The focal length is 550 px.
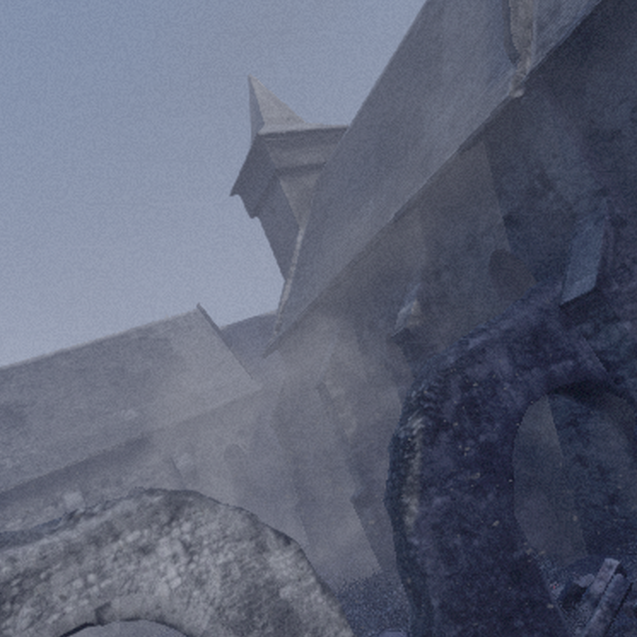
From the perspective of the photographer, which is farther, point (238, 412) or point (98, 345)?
point (98, 345)

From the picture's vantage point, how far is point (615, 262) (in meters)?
7.31

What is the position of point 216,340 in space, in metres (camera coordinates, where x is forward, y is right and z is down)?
(30.11, -5.47, 0.97)

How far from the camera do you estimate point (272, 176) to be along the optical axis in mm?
21754

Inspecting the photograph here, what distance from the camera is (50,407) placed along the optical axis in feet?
84.7

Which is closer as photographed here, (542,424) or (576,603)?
(576,603)

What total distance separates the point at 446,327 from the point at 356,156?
7.95 meters

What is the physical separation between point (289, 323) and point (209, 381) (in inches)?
451

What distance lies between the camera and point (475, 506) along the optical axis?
6862 mm

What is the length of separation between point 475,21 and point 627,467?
8.82 meters

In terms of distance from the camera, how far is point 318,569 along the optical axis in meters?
18.2

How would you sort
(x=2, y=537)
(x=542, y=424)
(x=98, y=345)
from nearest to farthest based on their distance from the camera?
1. (x=2, y=537)
2. (x=542, y=424)
3. (x=98, y=345)

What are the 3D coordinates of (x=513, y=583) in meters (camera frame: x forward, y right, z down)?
(6.72, 2.27, 2.99)

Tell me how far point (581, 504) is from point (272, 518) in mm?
17915

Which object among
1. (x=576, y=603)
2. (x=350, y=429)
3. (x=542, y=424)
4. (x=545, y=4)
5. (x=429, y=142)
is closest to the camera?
(x=576, y=603)

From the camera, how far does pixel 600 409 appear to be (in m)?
8.65

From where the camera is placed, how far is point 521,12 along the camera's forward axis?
891cm

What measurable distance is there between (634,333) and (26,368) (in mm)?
27821

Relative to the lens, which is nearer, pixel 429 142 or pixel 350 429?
pixel 429 142

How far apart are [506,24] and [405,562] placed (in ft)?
27.7

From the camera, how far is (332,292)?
1526 centimetres

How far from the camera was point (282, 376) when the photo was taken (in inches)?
1111

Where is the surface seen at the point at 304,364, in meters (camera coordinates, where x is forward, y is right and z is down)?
(18.25, -0.41, 1.37)
